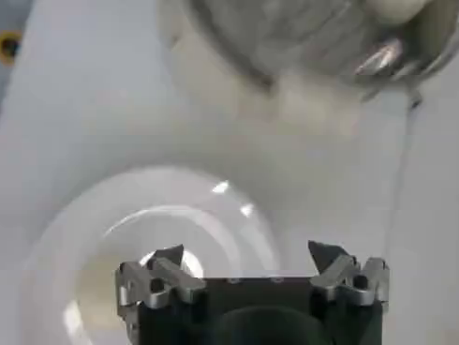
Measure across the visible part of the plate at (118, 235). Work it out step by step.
Physical span ≈ 27.8 cm
Opposite edges: (26, 305), (246, 198)
Span in the image = √((246 - 26)² + (305 - 198)²) = 245 px
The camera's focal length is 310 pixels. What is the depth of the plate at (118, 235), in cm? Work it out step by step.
Distance = focal length × physical span / span in the image = 310 × 27.8 / 245 = 35.2 cm
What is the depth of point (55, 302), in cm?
34.0
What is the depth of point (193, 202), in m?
0.391
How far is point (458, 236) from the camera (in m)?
0.420
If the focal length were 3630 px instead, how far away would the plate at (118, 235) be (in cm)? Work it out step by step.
Distance = focal length × physical span / span in the image = 3630 × 27.8 / 245 = 411.9 cm
